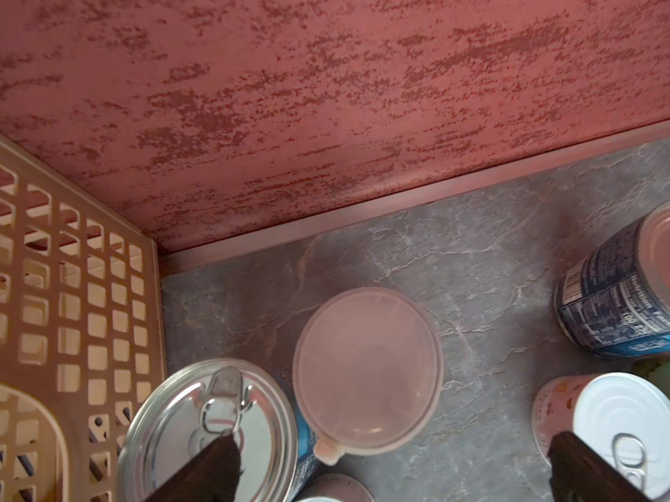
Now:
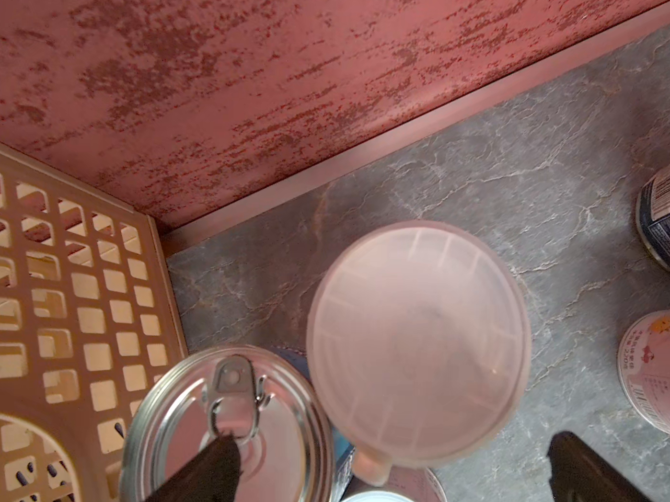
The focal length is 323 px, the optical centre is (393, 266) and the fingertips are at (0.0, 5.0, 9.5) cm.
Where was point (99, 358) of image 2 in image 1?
[98, 358]
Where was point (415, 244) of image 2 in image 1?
[376, 303]
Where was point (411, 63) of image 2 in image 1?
[395, 156]
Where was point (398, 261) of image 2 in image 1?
[363, 313]
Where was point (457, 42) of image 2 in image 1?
[432, 146]
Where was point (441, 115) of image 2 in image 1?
[415, 194]
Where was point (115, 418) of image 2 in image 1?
[102, 414]
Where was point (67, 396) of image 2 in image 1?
[70, 387]
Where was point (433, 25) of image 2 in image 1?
[414, 134]
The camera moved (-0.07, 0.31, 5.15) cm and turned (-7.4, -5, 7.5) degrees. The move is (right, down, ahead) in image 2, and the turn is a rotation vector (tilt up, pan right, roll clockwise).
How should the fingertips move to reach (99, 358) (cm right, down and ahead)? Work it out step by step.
Same point in image 1: (98, 358)
Lens distortion: small
Corrected for the turn = (98, 358) rotated by (7.4, 5, -7.5) degrees = (164, 342)
Disparity in x = 164 - 99 = 65 px
Pixels from centre = 164 - 393 = -229 px
Depth = (focal length * move right - pixels from centre * move ahead) / disparity = (323 * (-0.07) - (-229) * 5.15) / 65 = (-22.61 - (-1179.35)) / 65 = 1156.74 / 65 = 17.8 cm
Right of the camera ≈ -16.2 cm
Down from the camera ≈ 4.7 cm
Offset = (right, down, depth) - fingertips = (-16.2, 4.7, 17.8) - (0.0, 5.0, 9.5) = (-16.2, -0.3, 8.3) cm
Would the fingertips close on that exact spot? no
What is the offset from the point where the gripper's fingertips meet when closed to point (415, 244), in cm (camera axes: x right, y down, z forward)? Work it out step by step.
Same point in image 1: (376, 303)
Lens distortion: small, but non-square pixels can throw off triangulation
Estimated depth ≈ 9.7 cm
Right of the camera = (x - centre x) * depth / focal length = (415 - 393) * 9.7 / 323 = 0.7 cm
Down from the camera = (y - centre y) * depth / focal length = (244 - 266) * 9.7 / 323 = -0.7 cm
Offset = (right, down, depth) - fingertips = (0.7, -0.7, 9.7) - (0.0, 5.0, 9.5) = (0.7, -5.7, 0.2) cm
Would the fingertips close on that exact spot? no
